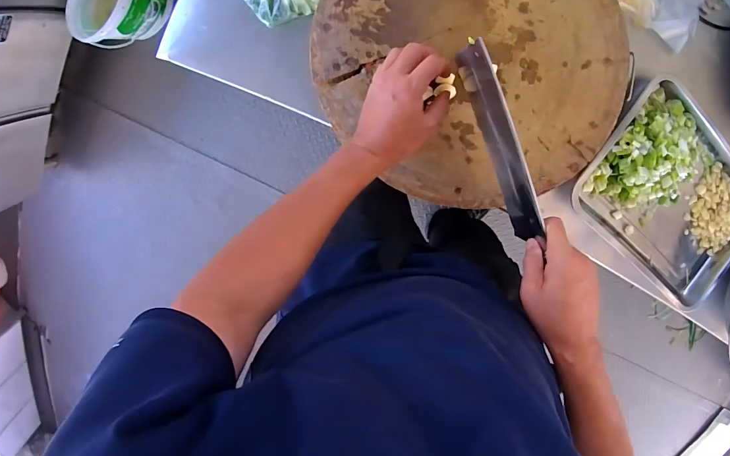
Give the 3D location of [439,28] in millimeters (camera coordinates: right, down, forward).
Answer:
(85, -251, 459)

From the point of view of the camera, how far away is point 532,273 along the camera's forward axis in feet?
1.253

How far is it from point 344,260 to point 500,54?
32.2 centimetres

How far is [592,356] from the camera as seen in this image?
0.340m

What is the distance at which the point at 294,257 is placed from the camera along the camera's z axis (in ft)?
1.248

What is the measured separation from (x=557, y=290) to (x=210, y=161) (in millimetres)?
1396

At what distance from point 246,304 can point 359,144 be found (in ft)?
0.694

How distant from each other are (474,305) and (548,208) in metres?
0.328

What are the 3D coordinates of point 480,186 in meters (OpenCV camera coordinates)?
(0.149, -0.055, 0.510)

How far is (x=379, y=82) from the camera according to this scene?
44.0 cm

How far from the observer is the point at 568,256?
14.02 inches

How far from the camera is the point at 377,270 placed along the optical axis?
442 millimetres

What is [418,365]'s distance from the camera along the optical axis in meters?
0.262

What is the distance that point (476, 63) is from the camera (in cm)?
38.4

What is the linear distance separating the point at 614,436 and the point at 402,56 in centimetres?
46.7

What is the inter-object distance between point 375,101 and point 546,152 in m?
0.229

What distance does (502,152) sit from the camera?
0.412 meters

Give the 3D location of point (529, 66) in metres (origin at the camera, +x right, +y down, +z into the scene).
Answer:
(0.200, -0.208, 0.454)
